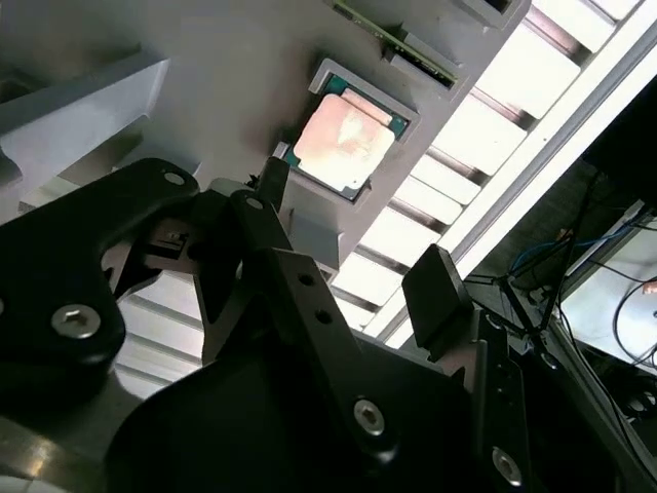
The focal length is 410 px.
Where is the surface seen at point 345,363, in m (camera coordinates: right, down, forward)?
(0.003, 0.020, 0.070)

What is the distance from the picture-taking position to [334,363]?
0.07 metres

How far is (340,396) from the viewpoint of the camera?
6.4 centimetres

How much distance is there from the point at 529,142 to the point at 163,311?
0.27 m

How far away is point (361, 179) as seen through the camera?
223mm

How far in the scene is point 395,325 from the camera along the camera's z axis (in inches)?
12.40

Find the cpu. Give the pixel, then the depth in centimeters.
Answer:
[344, 139], 21.1 centimeters

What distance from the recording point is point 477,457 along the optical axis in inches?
2.60

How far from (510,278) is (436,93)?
1.10m

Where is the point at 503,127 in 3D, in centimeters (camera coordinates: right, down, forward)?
(10.0, -6.6, 22.9)

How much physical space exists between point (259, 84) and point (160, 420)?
0.19 metres

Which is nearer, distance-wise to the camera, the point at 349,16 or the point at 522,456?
the point at 522,456

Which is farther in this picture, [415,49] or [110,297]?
[415,49]

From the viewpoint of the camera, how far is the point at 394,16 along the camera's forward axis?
193 mm

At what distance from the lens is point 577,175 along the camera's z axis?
3.724ft

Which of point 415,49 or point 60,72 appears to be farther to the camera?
point 60,72

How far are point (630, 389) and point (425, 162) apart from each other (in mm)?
1854

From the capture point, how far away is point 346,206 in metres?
0.24
